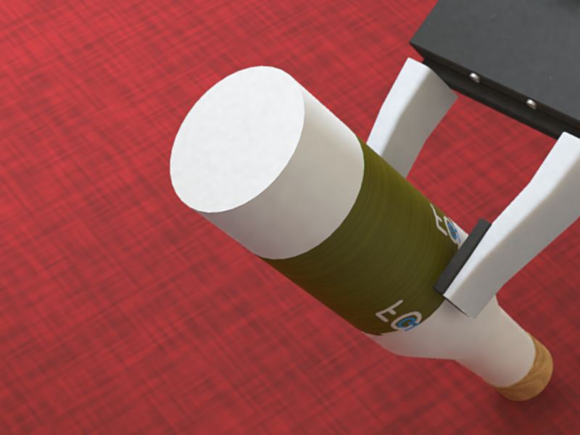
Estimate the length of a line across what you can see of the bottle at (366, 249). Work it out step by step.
True size: about 5.9 cm
Edges: (325, 305), (414, 186)
Size in pixels = sqrt((414 - 325)^2 + (305 - 186)^2) = 149 px
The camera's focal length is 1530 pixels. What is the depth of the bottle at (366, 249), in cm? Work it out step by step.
Distance from the camera = focal length * true size / size in pixels = 1530 * 5.9 / 149 = 60.6 cm
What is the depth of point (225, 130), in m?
0.559
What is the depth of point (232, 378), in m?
0.733
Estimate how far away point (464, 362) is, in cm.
67.5
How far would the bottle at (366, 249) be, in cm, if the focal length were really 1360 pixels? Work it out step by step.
Distance from the camera = focal length * true size / size in pixels = 1360 * 5.9 / 149 = 53.9 cm
